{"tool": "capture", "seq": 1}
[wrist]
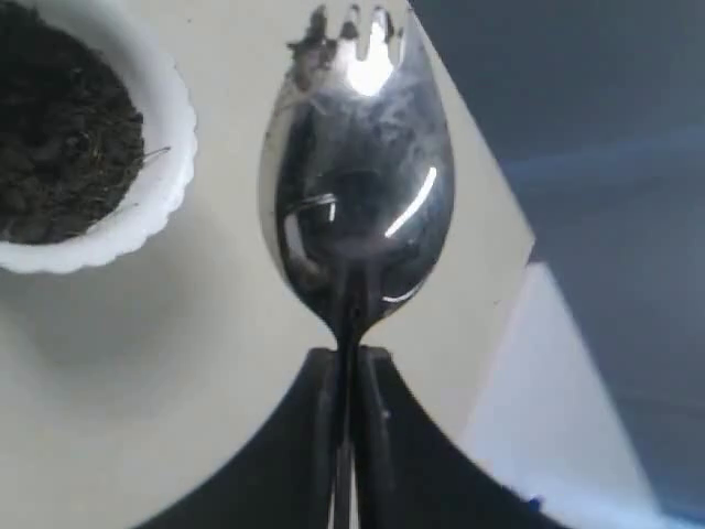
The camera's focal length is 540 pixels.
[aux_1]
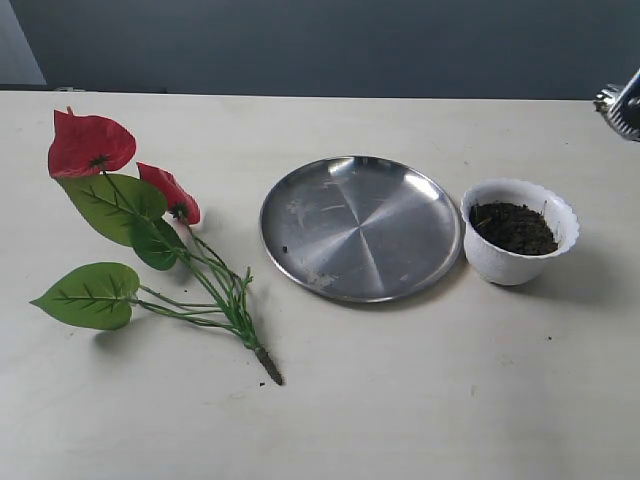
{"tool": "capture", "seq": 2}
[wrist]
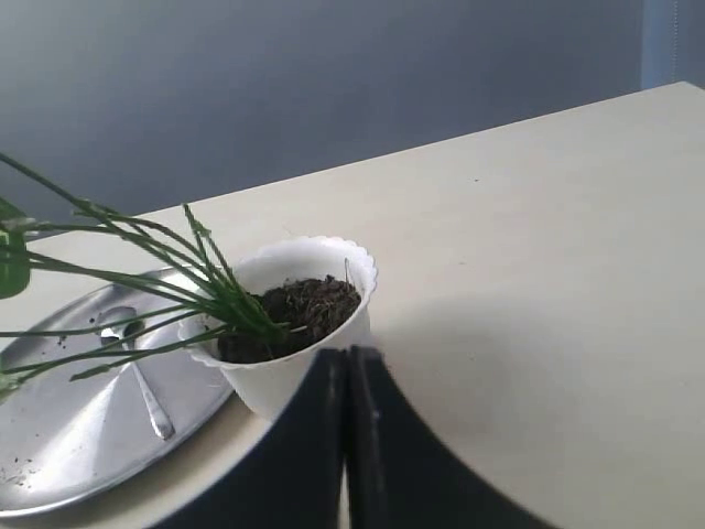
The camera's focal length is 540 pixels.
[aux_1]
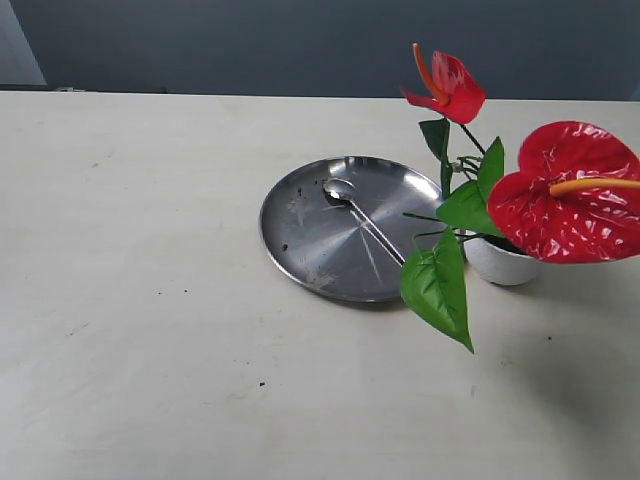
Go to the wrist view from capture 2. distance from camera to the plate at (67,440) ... 399 mm
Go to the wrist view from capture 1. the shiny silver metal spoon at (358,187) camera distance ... 110 mm
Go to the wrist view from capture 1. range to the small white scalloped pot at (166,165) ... 249 mm
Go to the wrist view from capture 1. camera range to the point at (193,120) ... 258 mm
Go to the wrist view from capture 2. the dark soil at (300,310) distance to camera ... 372 mm
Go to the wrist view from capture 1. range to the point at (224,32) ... 378 mm
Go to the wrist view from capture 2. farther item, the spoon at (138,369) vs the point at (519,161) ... the point at (519,161)
